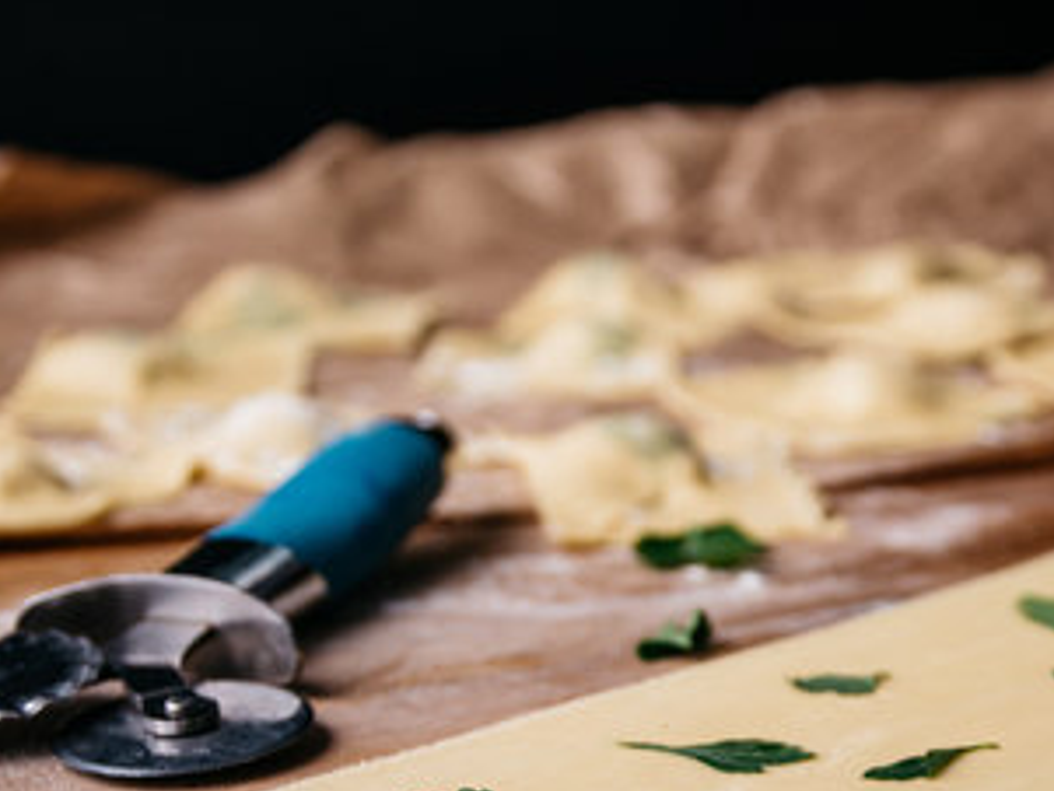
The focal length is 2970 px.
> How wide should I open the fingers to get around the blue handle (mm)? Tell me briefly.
26 millimeters wide.
